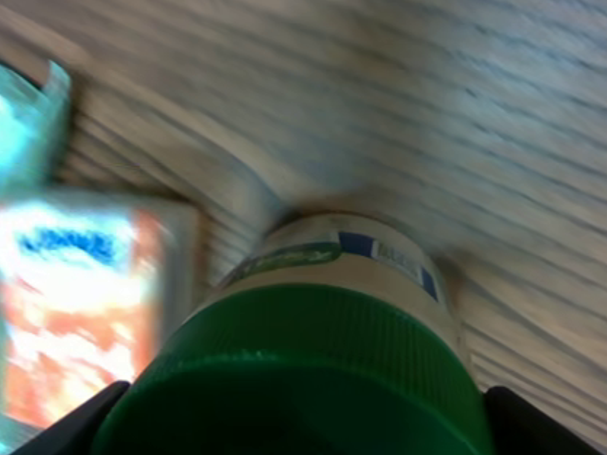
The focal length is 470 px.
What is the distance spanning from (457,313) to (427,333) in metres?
0.069

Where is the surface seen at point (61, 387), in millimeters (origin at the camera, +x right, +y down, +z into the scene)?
(-69, 46, 136)

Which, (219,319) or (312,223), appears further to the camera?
(312,223)

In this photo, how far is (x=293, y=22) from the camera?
0.130m

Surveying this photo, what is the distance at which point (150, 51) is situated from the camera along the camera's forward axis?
139 mm

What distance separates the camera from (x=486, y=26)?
0.122 meters

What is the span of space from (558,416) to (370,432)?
0.115 metres

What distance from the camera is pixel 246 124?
0.457 feet

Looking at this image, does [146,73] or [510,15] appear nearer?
[510,15]

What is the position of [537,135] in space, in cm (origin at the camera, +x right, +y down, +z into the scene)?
(6.4, -2.5, 12.6)

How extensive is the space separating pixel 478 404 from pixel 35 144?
12.8cm

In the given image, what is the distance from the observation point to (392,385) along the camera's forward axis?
6.1 cm

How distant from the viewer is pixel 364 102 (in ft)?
0.433

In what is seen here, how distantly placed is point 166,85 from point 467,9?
86 millimetres

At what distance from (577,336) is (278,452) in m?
0.113

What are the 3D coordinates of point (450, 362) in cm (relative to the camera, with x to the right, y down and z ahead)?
(2.5, 2.3, 7.7)

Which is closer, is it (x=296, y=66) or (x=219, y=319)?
(x=219, y=319)

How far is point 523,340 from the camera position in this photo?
0.141 m

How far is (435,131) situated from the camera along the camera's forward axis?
13.1 centimetres

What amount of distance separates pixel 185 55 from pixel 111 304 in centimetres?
7.3

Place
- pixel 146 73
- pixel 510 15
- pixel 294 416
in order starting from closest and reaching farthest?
1. pixel 294 416
2. pixel 510 15
3. pixel 146 73

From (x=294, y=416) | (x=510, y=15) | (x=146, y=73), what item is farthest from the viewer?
(x=146, y=73)

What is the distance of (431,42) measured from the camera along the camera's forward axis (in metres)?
0.125
